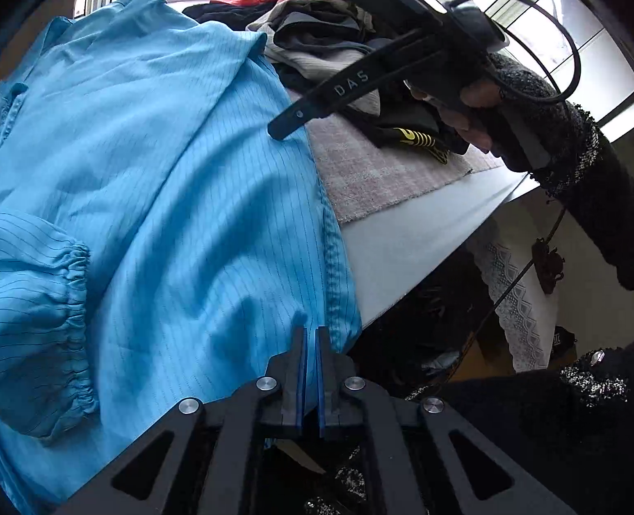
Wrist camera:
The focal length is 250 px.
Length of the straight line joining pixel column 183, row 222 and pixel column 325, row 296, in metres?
0.10 m
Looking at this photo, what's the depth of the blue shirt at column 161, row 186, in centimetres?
14 cm
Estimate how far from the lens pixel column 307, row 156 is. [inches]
7 in
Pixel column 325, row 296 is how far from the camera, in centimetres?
15 cm
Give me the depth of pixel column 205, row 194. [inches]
6 in
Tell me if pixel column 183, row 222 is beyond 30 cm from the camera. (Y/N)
N
